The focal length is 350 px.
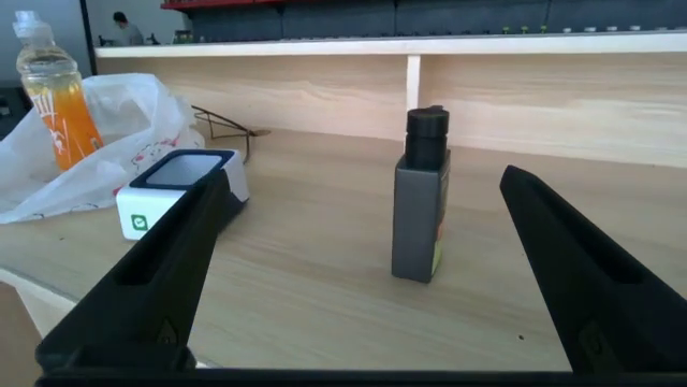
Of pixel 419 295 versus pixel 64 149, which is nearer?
pixel 419 295

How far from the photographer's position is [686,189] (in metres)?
0.399

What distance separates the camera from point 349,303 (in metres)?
0.284

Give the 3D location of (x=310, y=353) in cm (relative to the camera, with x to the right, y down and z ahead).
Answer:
(-2.2, 11.2, 24.5)

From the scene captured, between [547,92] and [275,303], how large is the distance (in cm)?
45.5

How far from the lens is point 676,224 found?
1.132 feet

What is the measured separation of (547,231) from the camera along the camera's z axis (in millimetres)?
97

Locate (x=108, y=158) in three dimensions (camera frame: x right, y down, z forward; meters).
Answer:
(-0.309, -0.047, 0.461)

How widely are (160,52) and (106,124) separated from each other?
7.64 inches

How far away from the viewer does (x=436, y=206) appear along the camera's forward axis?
0.262 meters

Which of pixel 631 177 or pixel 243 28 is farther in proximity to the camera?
pixel 243 28

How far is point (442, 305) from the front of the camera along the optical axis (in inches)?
10.81

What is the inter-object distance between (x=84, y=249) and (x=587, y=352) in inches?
17.71

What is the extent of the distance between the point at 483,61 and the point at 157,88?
0.508 metres

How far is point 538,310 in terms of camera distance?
0.866ft

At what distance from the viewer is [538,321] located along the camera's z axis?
0.835 feet

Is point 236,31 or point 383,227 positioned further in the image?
point 236,31
